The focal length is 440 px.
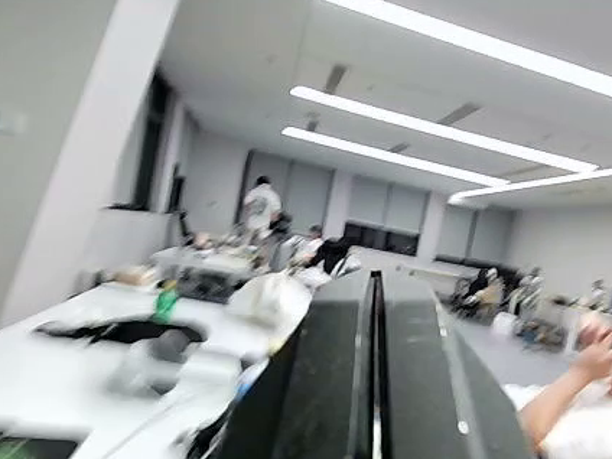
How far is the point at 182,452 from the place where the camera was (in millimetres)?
721

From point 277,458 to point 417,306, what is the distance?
34mm

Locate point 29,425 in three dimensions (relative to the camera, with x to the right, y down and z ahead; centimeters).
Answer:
(-43.3, 31.2, 74.9)

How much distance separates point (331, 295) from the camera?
81mm

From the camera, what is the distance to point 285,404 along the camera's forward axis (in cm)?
6.1

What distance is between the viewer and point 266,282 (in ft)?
5.434

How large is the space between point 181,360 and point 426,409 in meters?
0.984

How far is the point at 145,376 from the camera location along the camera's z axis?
0.891 meters

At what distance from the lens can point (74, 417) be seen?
0.791 meters

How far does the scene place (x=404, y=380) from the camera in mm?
61

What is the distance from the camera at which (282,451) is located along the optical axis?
0.055 m

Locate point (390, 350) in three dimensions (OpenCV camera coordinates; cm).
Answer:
(1.3, 1.9, 6.6)

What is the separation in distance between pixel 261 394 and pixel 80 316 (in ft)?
4.781

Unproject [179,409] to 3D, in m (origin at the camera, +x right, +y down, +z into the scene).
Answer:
(-0.240, 0.348, 0.871)

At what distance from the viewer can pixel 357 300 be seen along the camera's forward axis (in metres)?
0.079
